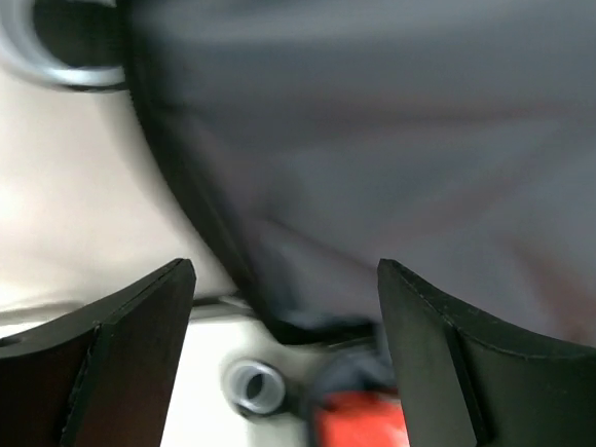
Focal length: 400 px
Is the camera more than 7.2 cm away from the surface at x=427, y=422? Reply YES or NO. YES.
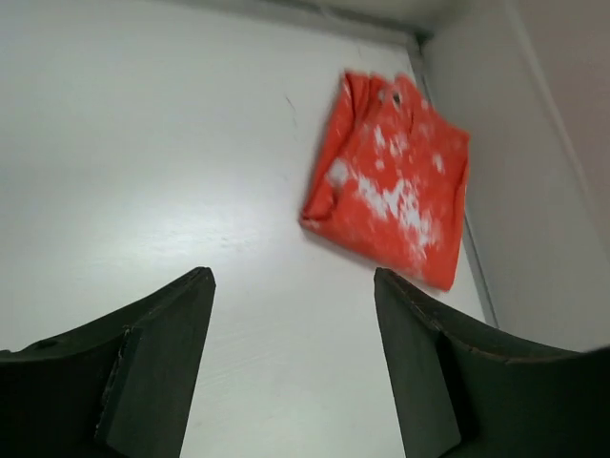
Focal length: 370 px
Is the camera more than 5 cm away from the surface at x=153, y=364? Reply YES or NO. YES.
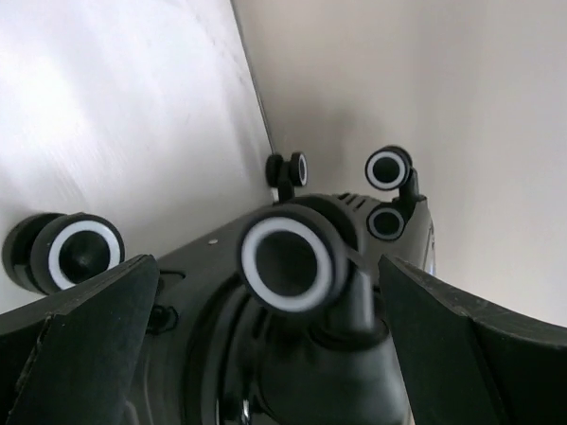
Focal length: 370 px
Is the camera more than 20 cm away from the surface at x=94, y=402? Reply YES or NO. NO.
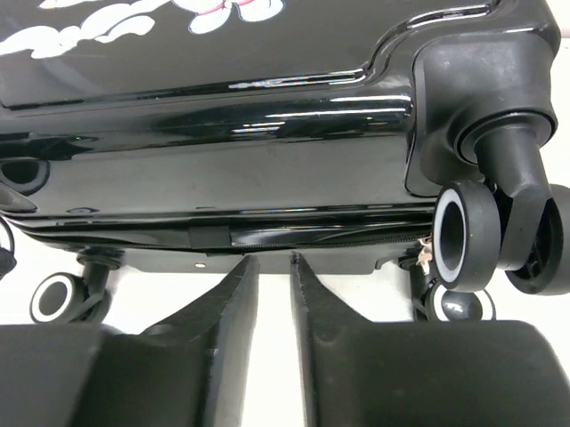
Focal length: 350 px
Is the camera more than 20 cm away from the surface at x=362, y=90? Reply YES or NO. NO.
